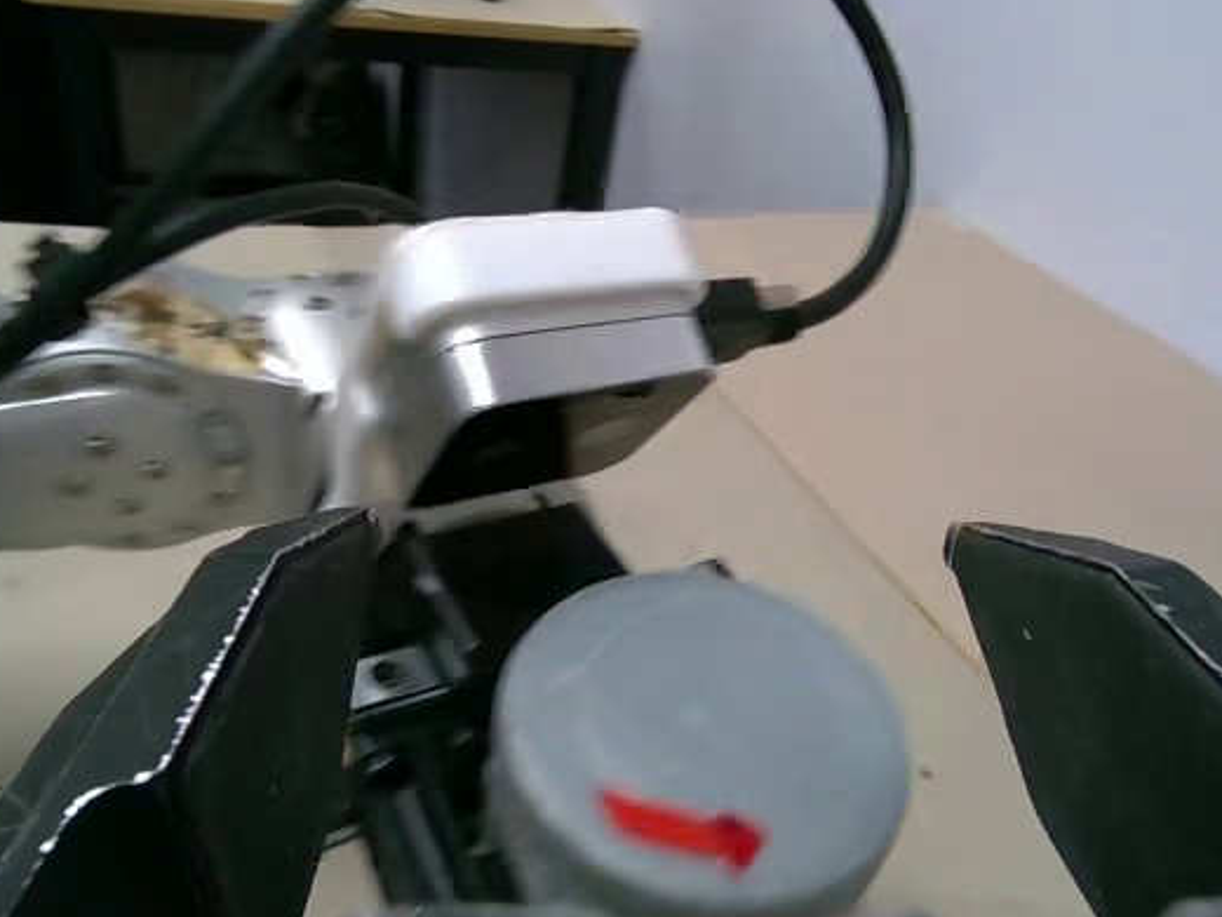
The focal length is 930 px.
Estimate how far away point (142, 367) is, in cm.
18.4
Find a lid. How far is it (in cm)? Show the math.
Pixel: (699, 758)
Edge pixels: (509, 655), (867, 885)
Size in pixels = sqrt((867 - 509)^2 + (885 - 655)^2) = 426 px
Real size: about 4.7 cm
Depth = focal length * real size / size in pixels = 930 * 4.7 / 426 = 10.3 cm
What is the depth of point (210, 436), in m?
0.198
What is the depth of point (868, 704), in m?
0.109
